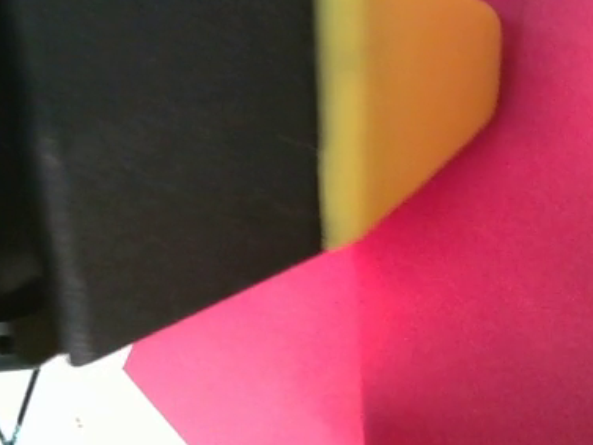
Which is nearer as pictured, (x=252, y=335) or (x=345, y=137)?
(x=345, y=137)

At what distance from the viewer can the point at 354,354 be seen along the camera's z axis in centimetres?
11.2

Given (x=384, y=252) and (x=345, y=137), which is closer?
(x=345, y=137)

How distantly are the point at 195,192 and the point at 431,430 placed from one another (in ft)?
0.198

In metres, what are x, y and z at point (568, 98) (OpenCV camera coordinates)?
(0.038, -0.017, 0.093)

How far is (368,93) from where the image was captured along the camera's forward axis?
0.069 metres

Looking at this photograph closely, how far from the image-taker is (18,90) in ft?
0.211

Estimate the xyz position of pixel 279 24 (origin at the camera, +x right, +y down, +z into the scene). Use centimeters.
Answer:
(-0.2, -2.0, 6.5)

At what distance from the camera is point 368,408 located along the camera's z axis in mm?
110

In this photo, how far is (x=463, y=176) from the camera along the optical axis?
0.102 meters

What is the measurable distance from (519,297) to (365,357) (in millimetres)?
29

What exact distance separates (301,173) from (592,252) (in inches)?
1.80

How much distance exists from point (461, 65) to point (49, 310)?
6.1 centimetres

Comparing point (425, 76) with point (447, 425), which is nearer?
point (425, 76)

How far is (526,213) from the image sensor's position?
96 mm

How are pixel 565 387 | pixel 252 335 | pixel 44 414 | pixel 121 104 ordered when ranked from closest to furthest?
pixel 121 104 → pixel 565 387 → pixel 252 335 → pixel 44 414

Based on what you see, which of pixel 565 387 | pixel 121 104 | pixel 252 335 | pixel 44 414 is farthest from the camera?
pixel 44 414

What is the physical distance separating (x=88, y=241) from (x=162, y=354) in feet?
0.269

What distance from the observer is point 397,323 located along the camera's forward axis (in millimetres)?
107

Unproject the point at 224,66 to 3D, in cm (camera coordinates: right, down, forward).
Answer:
(-0.8, -1.6, 6.5)

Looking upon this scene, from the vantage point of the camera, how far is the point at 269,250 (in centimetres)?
7.2

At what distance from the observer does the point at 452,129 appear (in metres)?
0.086
